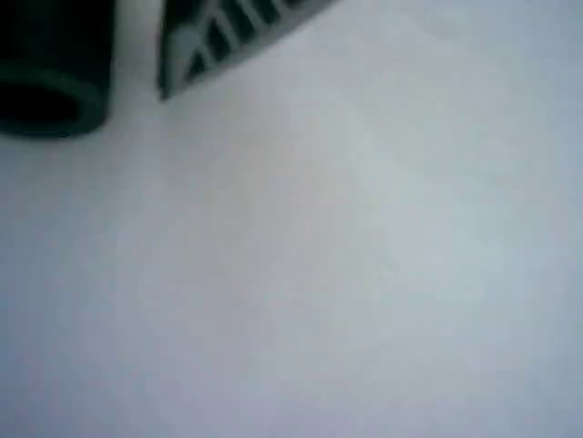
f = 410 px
Need depth of the spot at pixel <121, 77> from the camera.
a) 2.4 in
b) 4.7 in
c) 18.8 in
d) 9.4 in
=> b) 4.7 in
